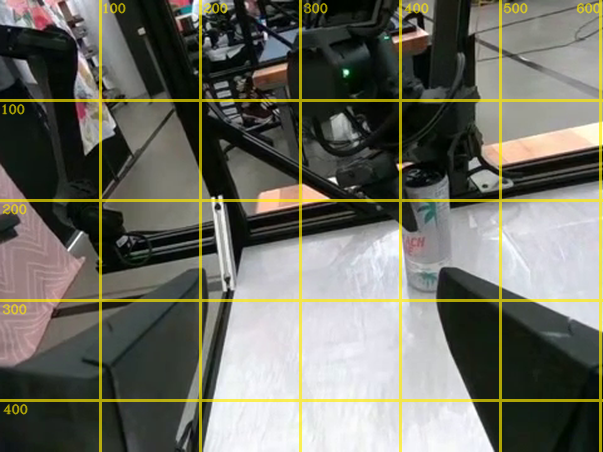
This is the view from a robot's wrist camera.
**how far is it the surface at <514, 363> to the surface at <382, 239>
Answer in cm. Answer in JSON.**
{"estimate_cm": 57.1}

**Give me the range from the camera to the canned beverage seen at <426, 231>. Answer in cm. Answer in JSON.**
{"estimate_cm": 47.9}

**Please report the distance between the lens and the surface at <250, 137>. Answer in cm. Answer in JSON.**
{"estimate_cm": 62.4}

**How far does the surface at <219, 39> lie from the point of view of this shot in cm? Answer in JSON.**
{"estimate_cm": 273.8}

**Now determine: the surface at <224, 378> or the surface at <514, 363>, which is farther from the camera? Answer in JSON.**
{"estimate": "surface at <224, 378>"}

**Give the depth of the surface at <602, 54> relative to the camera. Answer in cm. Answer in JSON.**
{"estimate_cm": 337.9}

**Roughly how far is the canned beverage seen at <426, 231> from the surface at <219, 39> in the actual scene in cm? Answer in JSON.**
{"estimate_cm": 267.7}

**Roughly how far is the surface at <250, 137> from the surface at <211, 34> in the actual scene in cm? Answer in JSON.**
{"estimate_cm": 243.2}

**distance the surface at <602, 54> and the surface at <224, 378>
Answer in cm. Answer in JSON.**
{"estimate_cm": 412.2}

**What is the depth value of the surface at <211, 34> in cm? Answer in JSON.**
{"estimate_cm": 270.9}

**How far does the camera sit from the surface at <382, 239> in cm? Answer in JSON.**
{"estimate_cm": 64.8}

